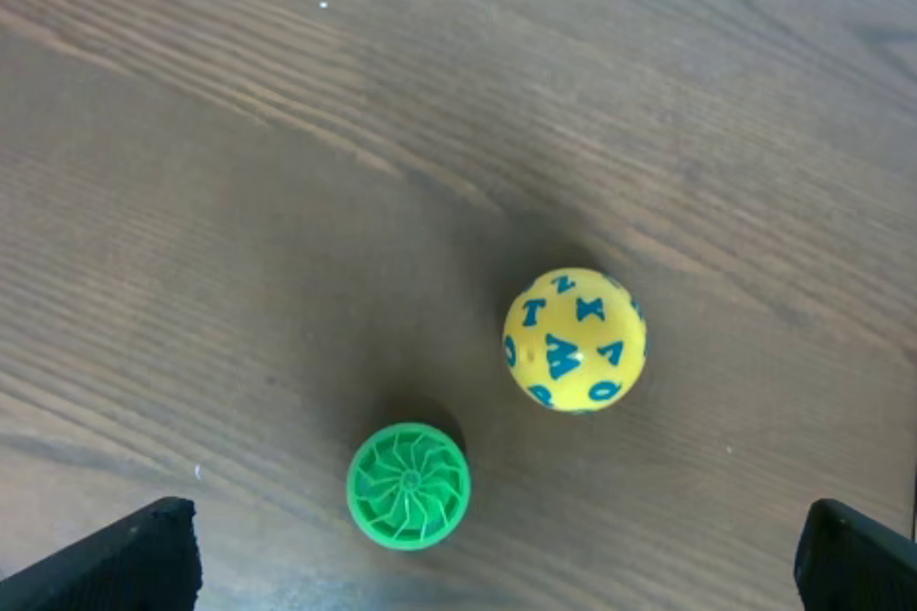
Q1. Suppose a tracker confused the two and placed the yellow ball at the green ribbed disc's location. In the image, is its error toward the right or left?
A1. left

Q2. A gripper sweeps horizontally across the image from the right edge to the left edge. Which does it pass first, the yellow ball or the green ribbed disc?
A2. the yellow ball

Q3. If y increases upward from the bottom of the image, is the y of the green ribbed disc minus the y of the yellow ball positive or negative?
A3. negative

